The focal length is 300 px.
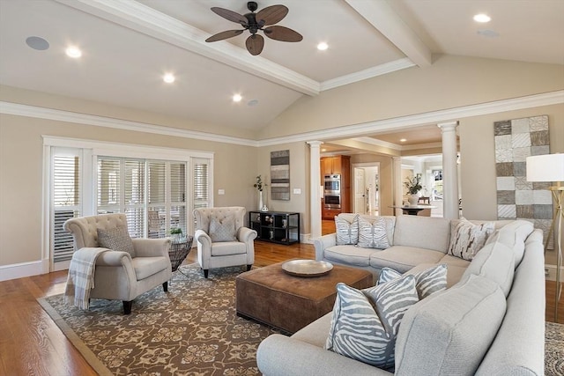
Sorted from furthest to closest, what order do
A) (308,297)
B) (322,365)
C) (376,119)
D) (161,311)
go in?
(376,119)
(161,311)
(308,297)
(322,365)

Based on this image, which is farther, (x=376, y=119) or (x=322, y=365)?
(x=376, y=119)

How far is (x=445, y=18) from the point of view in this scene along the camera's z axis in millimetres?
3248

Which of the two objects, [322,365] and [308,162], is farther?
[308,162]

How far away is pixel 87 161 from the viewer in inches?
197

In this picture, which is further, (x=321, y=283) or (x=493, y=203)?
(x=493, y=203)

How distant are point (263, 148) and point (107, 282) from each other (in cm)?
514

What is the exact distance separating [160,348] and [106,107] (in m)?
4.37

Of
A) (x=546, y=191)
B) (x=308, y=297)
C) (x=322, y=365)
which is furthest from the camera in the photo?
(x=546, y=191)

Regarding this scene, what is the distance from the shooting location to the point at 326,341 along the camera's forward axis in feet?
4.46

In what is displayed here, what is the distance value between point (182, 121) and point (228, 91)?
1.27 metres

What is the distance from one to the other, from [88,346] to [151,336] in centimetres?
47

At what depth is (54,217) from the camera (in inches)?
184

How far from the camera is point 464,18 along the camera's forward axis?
313 centimetres

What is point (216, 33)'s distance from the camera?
13.2ft

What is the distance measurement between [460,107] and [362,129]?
1.64 metres

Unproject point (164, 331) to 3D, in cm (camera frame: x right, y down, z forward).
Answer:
(-106, 130, 269)

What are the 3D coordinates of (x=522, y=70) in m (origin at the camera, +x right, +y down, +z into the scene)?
(3.26, -1.61, 4.04)

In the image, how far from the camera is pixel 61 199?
4.75 metres

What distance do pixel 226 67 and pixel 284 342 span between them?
4.65 m

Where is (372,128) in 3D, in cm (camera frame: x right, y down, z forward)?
(169, -112, 556)

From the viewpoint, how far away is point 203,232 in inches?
169

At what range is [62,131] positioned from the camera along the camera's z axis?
15.6 feet
